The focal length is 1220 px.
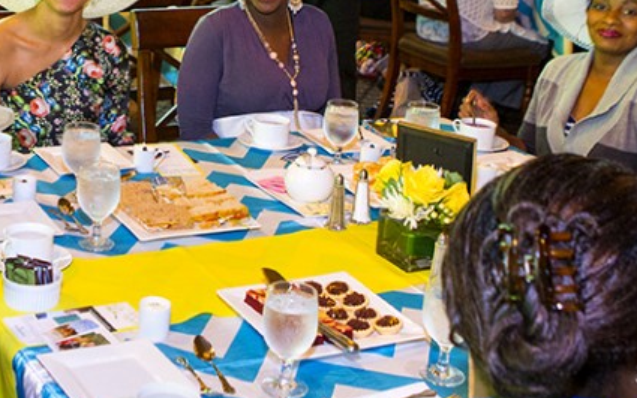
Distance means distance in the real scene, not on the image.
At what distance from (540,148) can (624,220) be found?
2.21 metres

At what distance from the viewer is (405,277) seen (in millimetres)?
2056

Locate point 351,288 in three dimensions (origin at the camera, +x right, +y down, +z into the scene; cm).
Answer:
(5, 14, 196)

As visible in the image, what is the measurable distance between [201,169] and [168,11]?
0.98 metres

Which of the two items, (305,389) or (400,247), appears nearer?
(305,389)

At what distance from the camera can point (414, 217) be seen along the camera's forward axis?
2050 mm

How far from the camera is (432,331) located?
5.51 feet

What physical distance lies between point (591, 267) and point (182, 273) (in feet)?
3.81

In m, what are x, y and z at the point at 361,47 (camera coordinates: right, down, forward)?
(0.21, -0.74, 5.91)

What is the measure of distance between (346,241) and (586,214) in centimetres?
127

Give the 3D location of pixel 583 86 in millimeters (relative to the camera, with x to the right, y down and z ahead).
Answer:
(658, -281, 3044)

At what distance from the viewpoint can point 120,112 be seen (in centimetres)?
318

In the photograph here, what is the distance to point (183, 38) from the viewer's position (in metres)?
3.45

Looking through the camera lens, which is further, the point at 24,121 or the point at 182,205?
the point at 24,121

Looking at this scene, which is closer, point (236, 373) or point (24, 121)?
point (236, 373)

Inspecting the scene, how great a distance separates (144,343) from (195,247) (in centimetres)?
42

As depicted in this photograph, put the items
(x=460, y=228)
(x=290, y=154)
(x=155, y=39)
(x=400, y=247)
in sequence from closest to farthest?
(x=460, y=228), (x=400, y=247), (x=290, y=154), (x=155, y=39)

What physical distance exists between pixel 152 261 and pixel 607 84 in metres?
1.42

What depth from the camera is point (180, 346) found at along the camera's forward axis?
1.75 metres

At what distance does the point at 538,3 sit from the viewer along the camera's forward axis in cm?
542

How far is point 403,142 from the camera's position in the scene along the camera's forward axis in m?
2.24

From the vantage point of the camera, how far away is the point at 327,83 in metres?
3.32

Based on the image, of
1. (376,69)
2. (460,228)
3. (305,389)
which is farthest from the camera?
(376,69)
